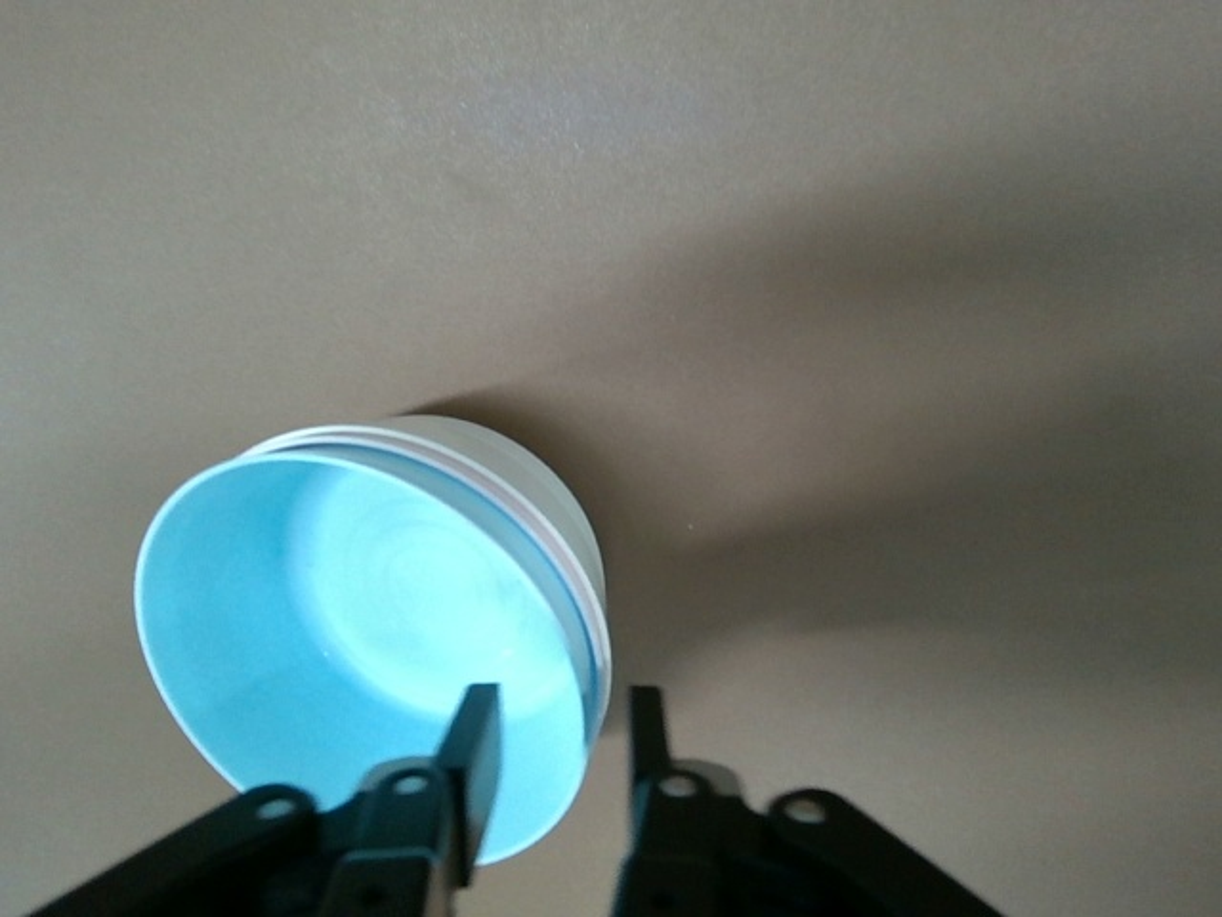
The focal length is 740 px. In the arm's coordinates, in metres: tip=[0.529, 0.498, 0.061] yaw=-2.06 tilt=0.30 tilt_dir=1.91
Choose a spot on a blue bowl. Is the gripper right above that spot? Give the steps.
Blue bowl: pixel (361, 633)
Going straight down, the gripper lands at: (579, 699)
Offset right in the image ≈ -0.079 m
Offset up in the image ≈ -0.014 m, after correcting for the viewing angle (in raw pixels, the point is above the landing spot)
Image right, in the arm's axes = (cos(yaw), sin(yaw)) = (cos(-2.06), sin(-2.06)) = (-0.470, -0.883)
Image up, in the arm's axes = (-sin(yaw), cos(yaw)) = (0.883, -0.470)
Move = offset right * image right + offset up * image up = -0.079 * (-0.470, -0.883) + (-0.014) * (0.883, -0.470) = (0.025, 0.076) m
Goal = tip + move = (0.529, 0.498) + (0.025, 0.076) = (0.554, 0.574) m
Distance to move = sqrt(0.025^2 + 0.076^2) = 0.080 m
Lined up (within 0.02 m)? 0.080 >= 0.02, so no
